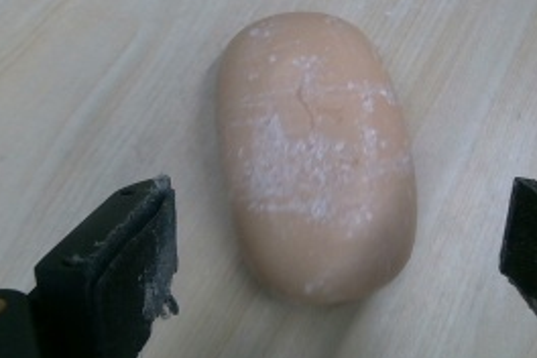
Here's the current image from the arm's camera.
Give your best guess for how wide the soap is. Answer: 6 cm
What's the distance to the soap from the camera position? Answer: 13 cm
